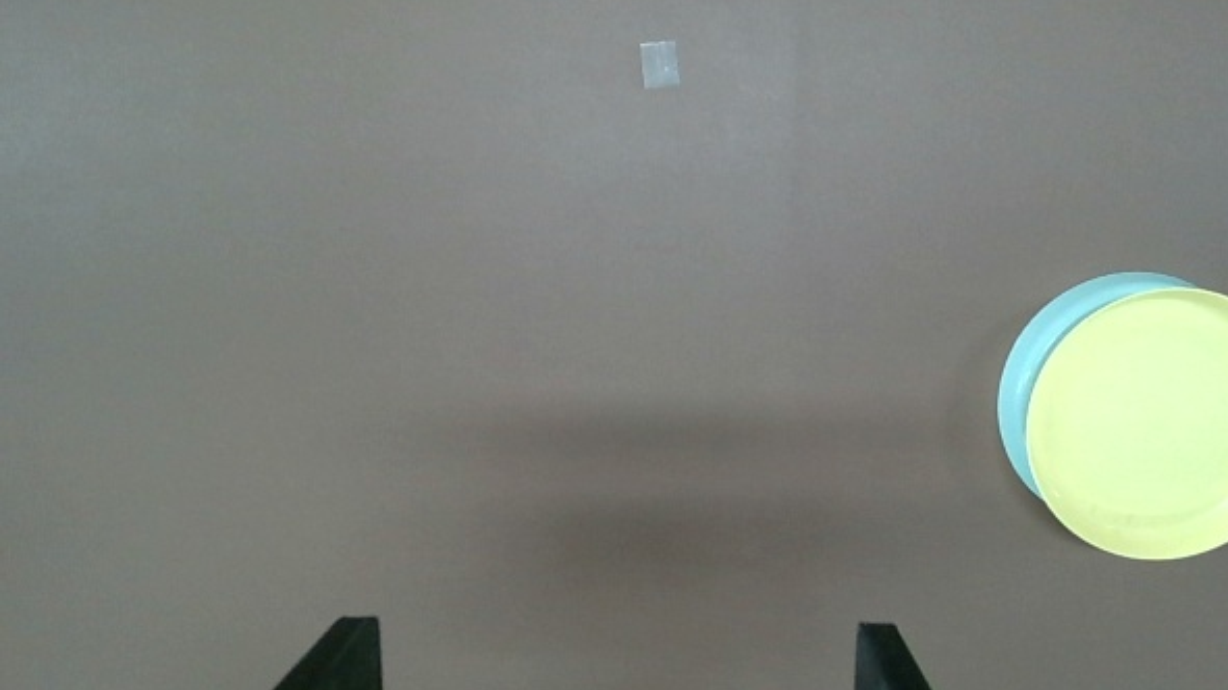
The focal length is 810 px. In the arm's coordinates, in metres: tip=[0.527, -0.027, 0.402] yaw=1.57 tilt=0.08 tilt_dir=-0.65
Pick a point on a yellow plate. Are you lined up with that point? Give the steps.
Yellow plate: at (1170, 404)
Spot straight below the gripper: (686, 335)
Offset right in the picture ≈ 0.293 m
Offset up in the picture ≈ -0.033 m
Picture right, in the arm's axes = (cos(yaw), sin(yaw)) = (cos(1.57), sin(1.57)) = (0.001, 1.000)
Picture up, in the arm's axes = (-sin(yaw), cos(yaw)) = (-1.000, 0.001)
Move = offset right × picture right + offset up × picture up = 0.293 × (0.001, 1.000) + (-0.033) × (-1.000, 0.001) = (0.033, 0.293) m
New position = tip + move = (0.527, -0.027) + (0.033, 0.293) = (0.560, 0.266) m
Distance to move = √(0.033² + 0.293²) = 0.295 m
Lined up (within 0.02 m)? 0.295 ≥ 0.02, so no
